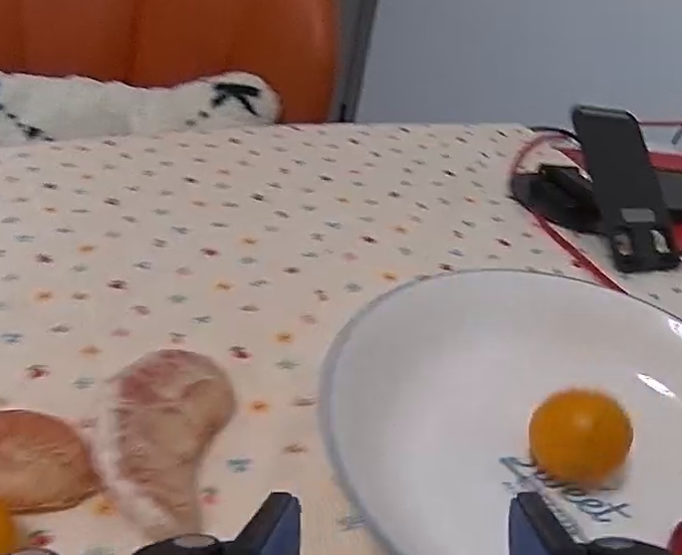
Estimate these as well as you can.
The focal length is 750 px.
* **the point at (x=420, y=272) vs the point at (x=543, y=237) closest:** The point at (x=420, y=272)
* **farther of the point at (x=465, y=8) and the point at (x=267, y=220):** The point at (x=465, y=8)
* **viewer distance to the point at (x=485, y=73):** 145.4 centimetres
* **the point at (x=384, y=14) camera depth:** 179.7 centimetres
